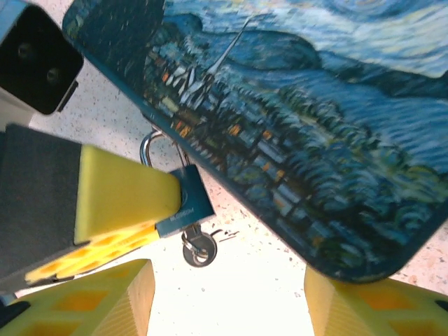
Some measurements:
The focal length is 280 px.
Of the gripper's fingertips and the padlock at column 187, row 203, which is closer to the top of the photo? the padlock at column 187, row 203
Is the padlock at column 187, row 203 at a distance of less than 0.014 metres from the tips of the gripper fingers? no
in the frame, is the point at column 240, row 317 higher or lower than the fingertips lower
